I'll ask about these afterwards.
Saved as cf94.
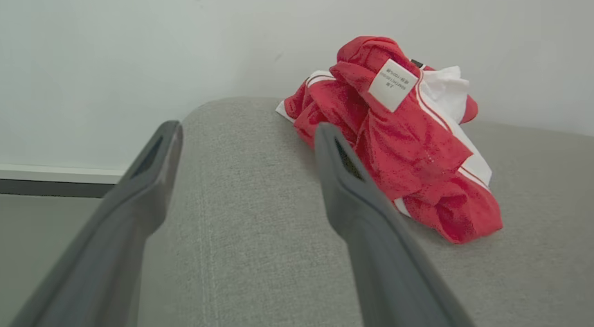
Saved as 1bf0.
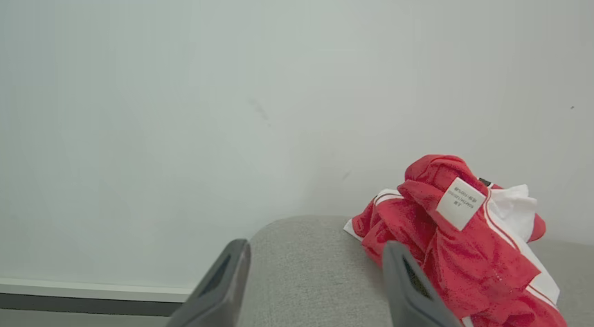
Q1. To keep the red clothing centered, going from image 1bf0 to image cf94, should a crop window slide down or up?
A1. up

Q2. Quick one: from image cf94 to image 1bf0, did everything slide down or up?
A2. down

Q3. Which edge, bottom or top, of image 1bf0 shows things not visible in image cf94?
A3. top

